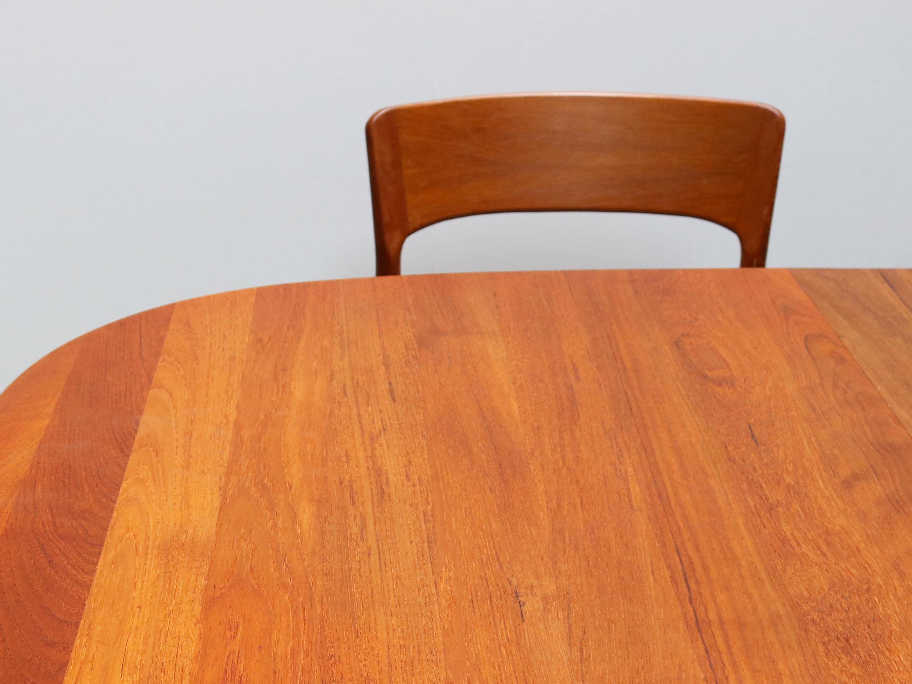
1. Find the distance between the teak dining chair located at column 571, row 162 and the camera.
1.85 m.
2. how far is the teak dining chair located at column 571, row 162 from point column 282, row 438 in real life
0.67 m.
3. Estimate how far from the lens point column 282, row 438 is.
1.36 m.
4. Estimate depth: point column 10, row 156.
2.31 m.
5. Where along the depth axis is point column 264, row 218, counting from the camera?
2.35 m.
6. How far is point column 509, row 72 from me, looking through this camera?
2.24 m.
